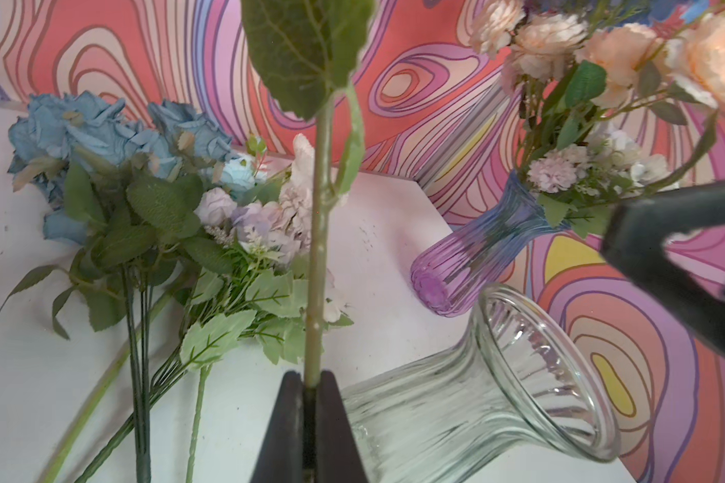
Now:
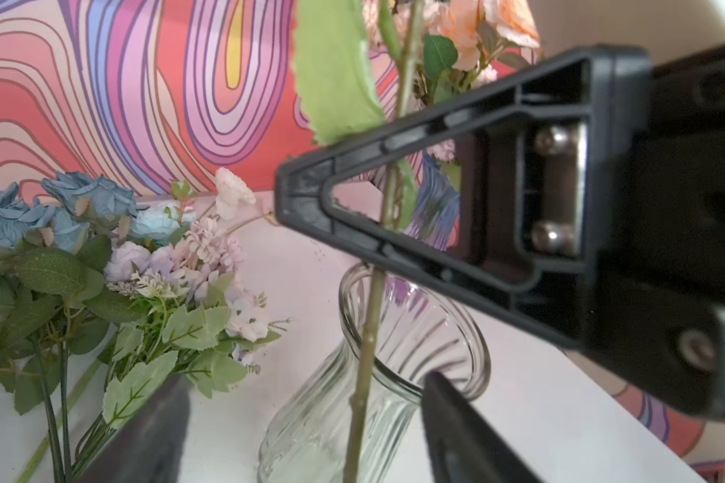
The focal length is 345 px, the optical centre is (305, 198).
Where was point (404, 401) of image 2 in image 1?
[524, 437]
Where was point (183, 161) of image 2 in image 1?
[254, 114]
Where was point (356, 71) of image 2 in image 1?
moved
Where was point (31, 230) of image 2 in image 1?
[139, 154]
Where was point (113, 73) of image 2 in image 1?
[217, 7]
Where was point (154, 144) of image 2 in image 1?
[233, 90]
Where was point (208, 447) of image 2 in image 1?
[261, 409]
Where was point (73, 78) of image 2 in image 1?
[179, 2]
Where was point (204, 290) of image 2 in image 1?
[288, 258]
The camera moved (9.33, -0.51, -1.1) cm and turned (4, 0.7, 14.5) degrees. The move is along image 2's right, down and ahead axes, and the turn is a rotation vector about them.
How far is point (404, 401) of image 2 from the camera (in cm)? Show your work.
In image 1: (524, 437)
Lens distortion: small, but non-square pixels can throw off triangulation
Estimated depth ≈ 19.9 cm
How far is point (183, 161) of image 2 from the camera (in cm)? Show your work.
In image 1: (254, 114)
Lens distortion: small
With the camera's turn undone = (254, 114) rotated by (-4, -0.7, -14.5) degrees = (234, 154)
Shift in x = 234 − 183 = 51 px
Pixels from centre = 234 − 305 = -71 px
Depth = (focal length × move right − pixels from centre × move ahead) ÷ shift = (345 × 9.33 − (-71) × (-1.1)) ÷ 51 = (3218.85 − 78.1) ÷ 51 = 3140.75 ÷ 51 = 61.6 cm
